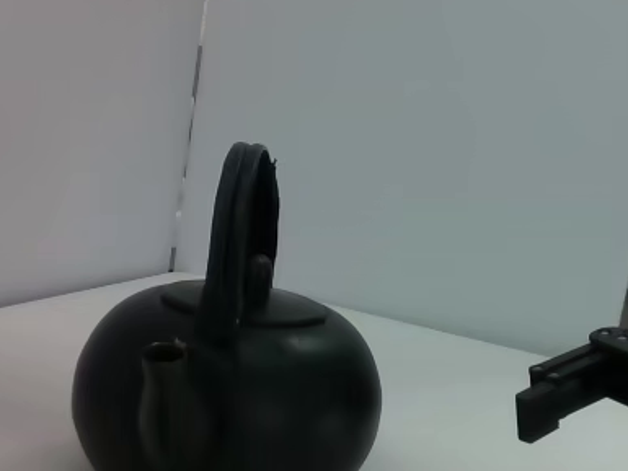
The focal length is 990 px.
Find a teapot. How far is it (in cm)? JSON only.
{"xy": [227, 393], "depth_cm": 38.7}
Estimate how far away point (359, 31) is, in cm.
82.7
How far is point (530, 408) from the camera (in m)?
0.36
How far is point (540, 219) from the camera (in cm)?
80.5
